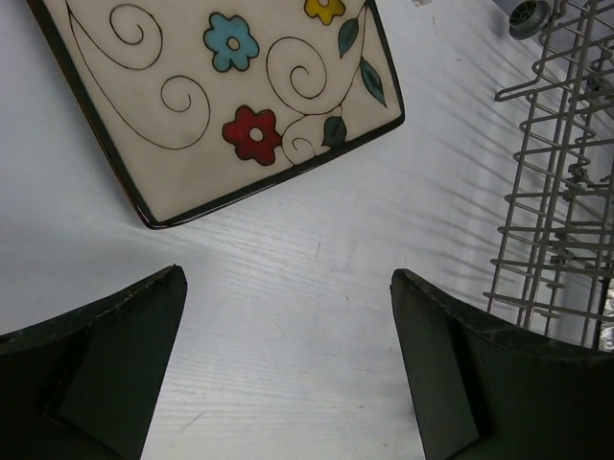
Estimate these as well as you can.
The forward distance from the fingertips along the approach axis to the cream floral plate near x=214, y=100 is twelve centimetres.
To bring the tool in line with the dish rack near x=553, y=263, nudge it right.
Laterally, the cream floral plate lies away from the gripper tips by five centimetres to the left.
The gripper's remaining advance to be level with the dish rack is fourteen centimetres.
